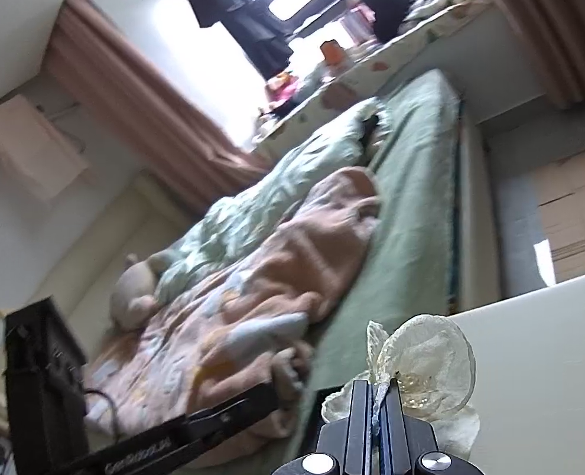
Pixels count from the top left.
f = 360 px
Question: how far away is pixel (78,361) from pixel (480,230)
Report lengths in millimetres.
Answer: 823 millimetres

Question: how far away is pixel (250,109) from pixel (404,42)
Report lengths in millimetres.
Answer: 1231 millimetres

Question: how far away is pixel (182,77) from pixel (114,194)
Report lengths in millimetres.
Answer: 882 millimetres

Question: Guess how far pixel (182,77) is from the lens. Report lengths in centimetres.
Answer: 210.1 centimetres

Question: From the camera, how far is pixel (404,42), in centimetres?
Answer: 141.9 centimetres

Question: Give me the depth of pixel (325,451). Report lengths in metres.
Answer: 0.083 metres

